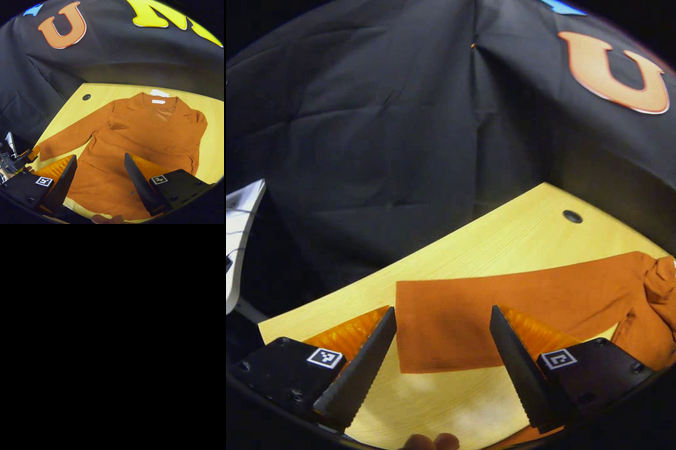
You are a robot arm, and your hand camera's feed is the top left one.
Say the depth of the white label near (159, 93).
(a) 17.5 inches (b) 37.0 inches
Answer: a
The point at (75, 49) vs the garment near (143, 133): is the first one farther from the camera?
(a) Yes (b) No
Answer: a
Tell me the distance from the viewpoint to the point at (82, 86).
(a) 45.5 inches (b) 74.2 inches (c) 27.9 inches
Answer: c
